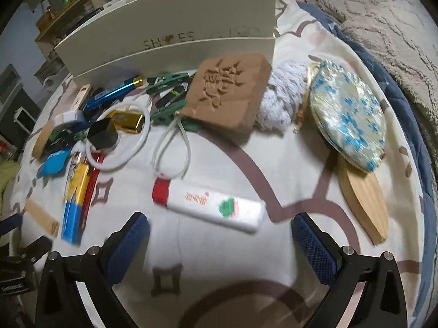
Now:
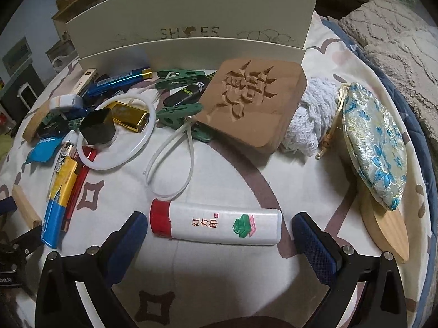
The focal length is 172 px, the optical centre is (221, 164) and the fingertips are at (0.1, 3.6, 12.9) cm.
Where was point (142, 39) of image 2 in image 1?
[128, 52]
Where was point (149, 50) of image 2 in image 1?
[136, 61]
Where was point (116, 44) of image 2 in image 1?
[106, 60]
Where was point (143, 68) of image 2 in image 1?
[133, 77]
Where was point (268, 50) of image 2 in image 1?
[239, 45]
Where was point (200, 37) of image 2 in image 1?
[179, 43]
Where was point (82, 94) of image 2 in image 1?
[83, 109]
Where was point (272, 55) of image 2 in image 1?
[243, 48]
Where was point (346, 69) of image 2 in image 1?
[322, 48]
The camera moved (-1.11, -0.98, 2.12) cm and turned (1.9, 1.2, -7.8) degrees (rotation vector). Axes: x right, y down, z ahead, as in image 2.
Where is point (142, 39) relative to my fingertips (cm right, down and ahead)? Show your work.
Match in image 1: (128, 52)
Lens distortion: too large to triangulate
Depth ≈ 13.9 cm
Right of the camera ≈ -8.9 cm
Down from the camera ≈ -14.0 cm
From the fingertips = (right, down, depth) - fingertips = (-8.9, -14.0, 13.9) - (0.1, 3.6, 12.9) = (-9.0, -17.6, 1.0) cm
Would closing now pinch that exact spot? no
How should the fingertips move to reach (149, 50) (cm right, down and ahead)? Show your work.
Match in image 1: (136, 61)
Lens distortion: too large to triangulate
Depth ≈ 15.1 cm
Right of the camera ≈ -8.2 cm
Down from the camera ≈ -13.0 cm
From the fingertips = (right, down, depth) - fingertips = (-8.2, -13.0, 15.1) - (0.1, 3.6, 12.9) = (-8.3, -16.6, 2.2) cm
Would closing now pinch that exact spot? no
